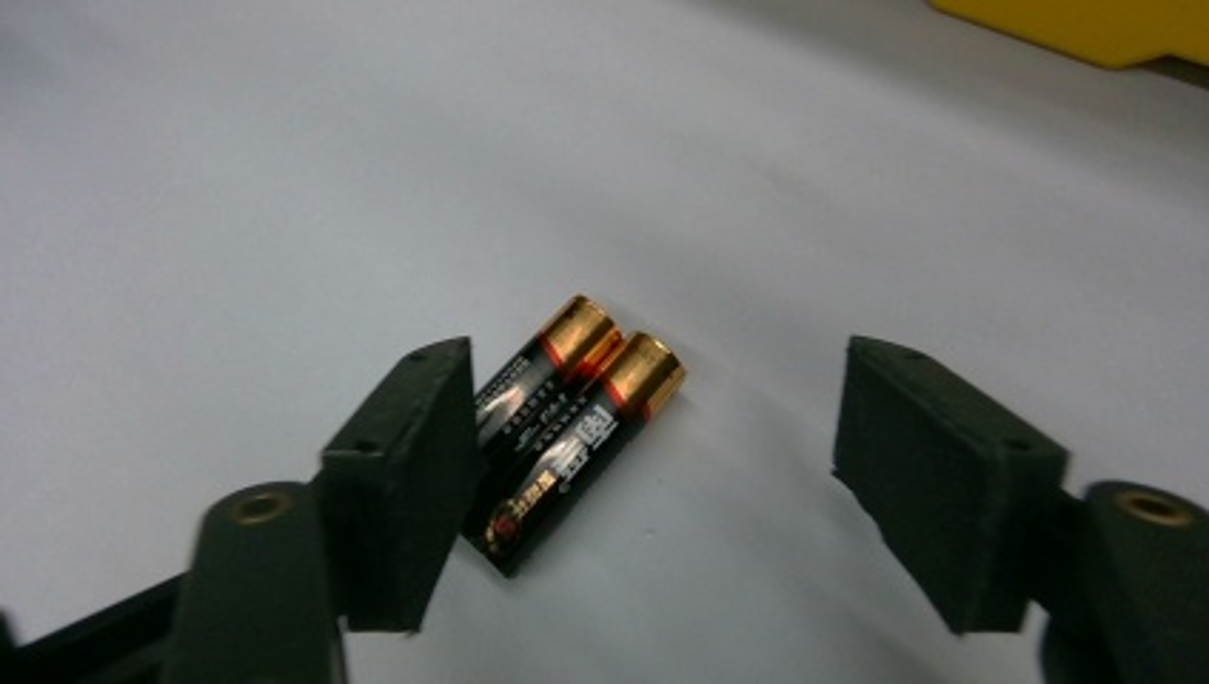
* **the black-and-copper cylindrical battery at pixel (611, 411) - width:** 0.012m
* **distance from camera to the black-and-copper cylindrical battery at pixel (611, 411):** 0.112m
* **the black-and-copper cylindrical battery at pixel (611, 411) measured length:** 0.048m
